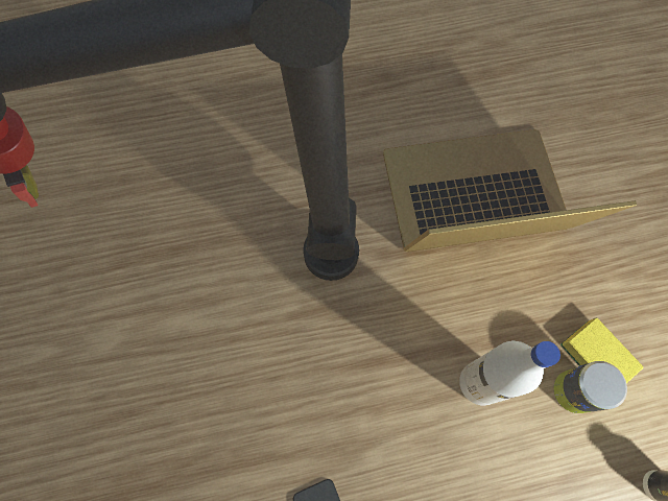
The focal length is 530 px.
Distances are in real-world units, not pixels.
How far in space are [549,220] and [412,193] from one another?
27.9 centimetres

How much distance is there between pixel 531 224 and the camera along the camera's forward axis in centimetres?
88.1

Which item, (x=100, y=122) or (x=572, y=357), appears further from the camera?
(x=100, y=122)

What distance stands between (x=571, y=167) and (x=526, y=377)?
22.01 inches

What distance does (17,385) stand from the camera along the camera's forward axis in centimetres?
92.0

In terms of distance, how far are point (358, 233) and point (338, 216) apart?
25.0 centimetres

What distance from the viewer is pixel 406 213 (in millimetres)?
1035

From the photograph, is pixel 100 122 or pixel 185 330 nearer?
pixel 185 330

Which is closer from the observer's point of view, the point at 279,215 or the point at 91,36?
the point at 91,36

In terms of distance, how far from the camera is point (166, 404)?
0.912 metres

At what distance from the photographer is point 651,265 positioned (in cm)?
101.6

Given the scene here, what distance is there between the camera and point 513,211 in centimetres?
103.8

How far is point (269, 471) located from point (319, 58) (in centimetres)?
68.7

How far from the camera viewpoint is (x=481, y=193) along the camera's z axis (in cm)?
105.1

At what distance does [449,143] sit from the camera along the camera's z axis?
3.585 feet

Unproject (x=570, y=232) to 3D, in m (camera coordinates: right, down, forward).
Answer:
(0.464, -0.036, 1.038)

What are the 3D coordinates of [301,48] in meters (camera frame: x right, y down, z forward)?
(-0.027, -0.167, 0.437)
